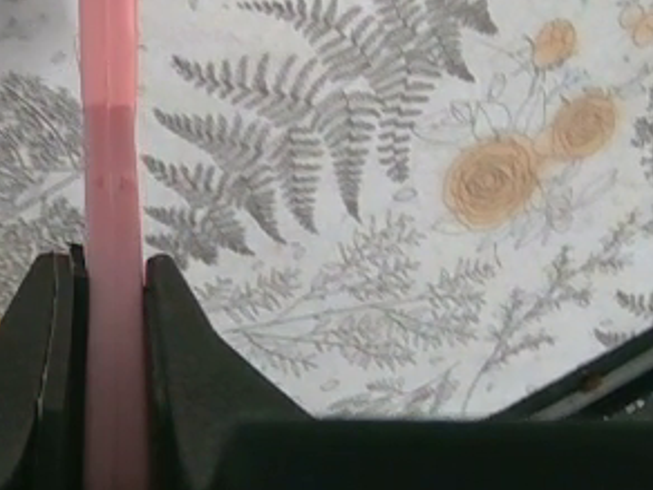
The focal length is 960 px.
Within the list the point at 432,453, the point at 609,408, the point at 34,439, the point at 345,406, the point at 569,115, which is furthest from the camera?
the point at 609,408

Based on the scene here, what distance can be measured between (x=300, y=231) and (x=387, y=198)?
36 millimetres

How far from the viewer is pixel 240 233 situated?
1.202 ft

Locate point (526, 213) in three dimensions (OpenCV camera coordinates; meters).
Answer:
(0.077, -0.014, 0.411)

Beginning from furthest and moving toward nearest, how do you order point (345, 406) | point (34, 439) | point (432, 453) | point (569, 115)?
point (345, 406), point (569, 115), point (34, 439), point (432, 453)

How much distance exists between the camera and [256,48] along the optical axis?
0.33 m

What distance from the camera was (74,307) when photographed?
113 mm

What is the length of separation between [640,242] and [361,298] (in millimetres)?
125

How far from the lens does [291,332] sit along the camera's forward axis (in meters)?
0.40

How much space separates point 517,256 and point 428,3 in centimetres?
12.2

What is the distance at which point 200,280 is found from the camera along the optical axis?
1.214 ft

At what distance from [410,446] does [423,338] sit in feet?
1.28

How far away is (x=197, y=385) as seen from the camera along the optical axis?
91 mm

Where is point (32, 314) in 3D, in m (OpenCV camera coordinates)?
(-0.034, 0.008, 0.109)

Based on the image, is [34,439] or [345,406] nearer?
[34,439]

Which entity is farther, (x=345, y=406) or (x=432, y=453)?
(x=345, y=406)

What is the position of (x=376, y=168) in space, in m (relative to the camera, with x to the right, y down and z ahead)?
(0.017, -0.029, 0.374)

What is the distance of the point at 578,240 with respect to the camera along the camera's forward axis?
42.8 cm

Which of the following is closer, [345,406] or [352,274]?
[352,274]

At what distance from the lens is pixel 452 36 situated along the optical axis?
1.174 feet

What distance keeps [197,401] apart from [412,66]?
285mm

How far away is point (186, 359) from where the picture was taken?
0.10 metres

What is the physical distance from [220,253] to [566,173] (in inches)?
5.66
